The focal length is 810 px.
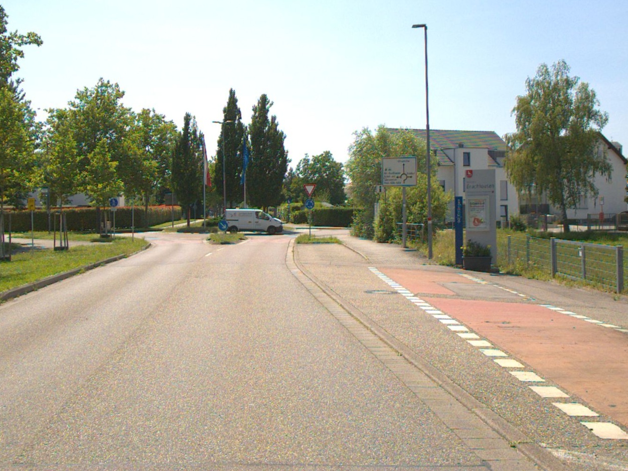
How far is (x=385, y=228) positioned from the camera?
43.6m

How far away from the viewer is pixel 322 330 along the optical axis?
11203 millimetres

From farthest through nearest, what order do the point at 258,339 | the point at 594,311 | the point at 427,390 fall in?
the point at 594,311
the point at 258,339
the point at 427,390

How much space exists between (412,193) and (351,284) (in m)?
24.1

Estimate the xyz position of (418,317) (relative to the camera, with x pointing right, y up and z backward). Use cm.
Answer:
(158, -119, -1253)

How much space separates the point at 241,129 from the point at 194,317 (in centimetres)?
6729

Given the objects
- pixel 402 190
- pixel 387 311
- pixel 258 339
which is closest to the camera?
pixel 258 339

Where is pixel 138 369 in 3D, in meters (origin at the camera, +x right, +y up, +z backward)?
(-1.76, -1.28, -8.07)

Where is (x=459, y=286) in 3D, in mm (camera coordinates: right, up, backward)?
(3386, -1133, -19146)

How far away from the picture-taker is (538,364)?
338 inches

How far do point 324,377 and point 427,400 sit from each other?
1.16 metres

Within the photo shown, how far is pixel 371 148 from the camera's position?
5074 cm

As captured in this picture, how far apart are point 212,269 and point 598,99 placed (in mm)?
55952

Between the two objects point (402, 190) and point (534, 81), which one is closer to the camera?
point (402, 190)

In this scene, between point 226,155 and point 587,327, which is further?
point 226,155

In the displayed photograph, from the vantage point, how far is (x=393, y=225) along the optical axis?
42.9m

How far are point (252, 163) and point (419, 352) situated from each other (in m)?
64.0

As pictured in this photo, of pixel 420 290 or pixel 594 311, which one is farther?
pixel 420 290

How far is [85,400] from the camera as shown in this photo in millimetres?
6671

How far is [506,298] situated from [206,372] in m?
9.89

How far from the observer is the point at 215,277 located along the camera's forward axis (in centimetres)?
2065

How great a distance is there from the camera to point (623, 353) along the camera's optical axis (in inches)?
367

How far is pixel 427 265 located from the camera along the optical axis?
1068 inches
